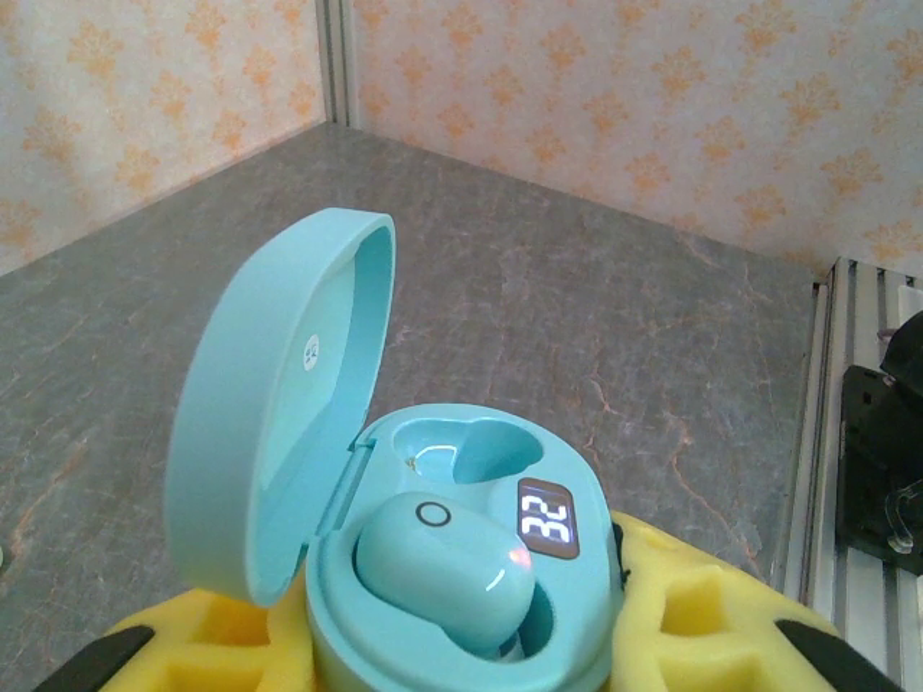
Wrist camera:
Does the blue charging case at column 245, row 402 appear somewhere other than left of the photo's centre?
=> no
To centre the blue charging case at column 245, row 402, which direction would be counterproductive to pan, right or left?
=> right
